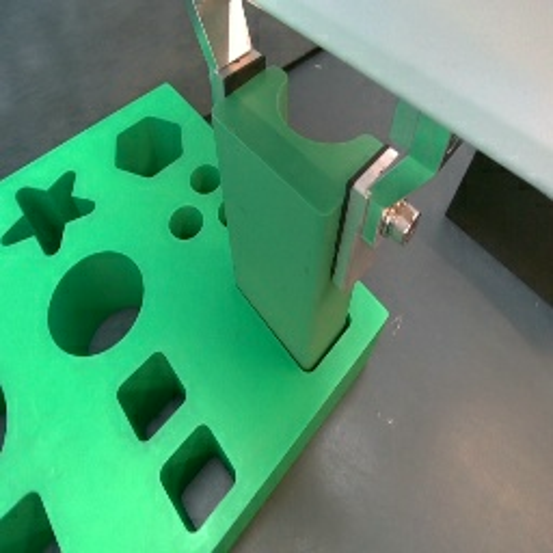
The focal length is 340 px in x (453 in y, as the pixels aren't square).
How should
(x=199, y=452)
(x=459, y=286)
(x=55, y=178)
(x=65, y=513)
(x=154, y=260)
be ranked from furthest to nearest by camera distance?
(x=459, y=286) > (x=55, y=178) > (x=154, y=260) > (x=199, y=452) > (x=65, y=513)

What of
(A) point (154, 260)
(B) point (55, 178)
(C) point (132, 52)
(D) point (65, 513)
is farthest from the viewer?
(C) point (132, 52)

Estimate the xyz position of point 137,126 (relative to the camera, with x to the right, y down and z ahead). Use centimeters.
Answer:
(-10.4, -9.0, 26.3)

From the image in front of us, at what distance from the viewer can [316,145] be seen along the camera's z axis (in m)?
0.124

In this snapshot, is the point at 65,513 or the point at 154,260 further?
the point at 154,260

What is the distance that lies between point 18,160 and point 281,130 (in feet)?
0.811

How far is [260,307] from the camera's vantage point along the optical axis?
7.25 inches

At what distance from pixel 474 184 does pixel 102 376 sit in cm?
27.8

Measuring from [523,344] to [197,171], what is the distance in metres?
0.253

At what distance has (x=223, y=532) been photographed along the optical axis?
146 millimetres

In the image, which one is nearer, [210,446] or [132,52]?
[210,446]

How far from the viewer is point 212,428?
164mm

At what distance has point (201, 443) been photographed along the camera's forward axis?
180mm

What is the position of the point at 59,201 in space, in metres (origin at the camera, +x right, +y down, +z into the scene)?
(-0.151, -0.041, 0.240)

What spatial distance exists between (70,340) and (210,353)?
0.316ft

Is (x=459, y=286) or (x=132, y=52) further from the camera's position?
(x=132, y=52)

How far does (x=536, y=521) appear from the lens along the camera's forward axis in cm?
19.4

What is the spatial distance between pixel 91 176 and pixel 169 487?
0.545ft

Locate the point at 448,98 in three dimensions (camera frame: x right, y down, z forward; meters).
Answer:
(0.034, -0.026, 0.064)

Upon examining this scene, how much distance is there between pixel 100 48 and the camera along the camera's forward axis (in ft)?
0.932

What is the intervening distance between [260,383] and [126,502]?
0.073 meters

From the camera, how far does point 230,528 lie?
0.486 feet

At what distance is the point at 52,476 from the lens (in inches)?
6.03
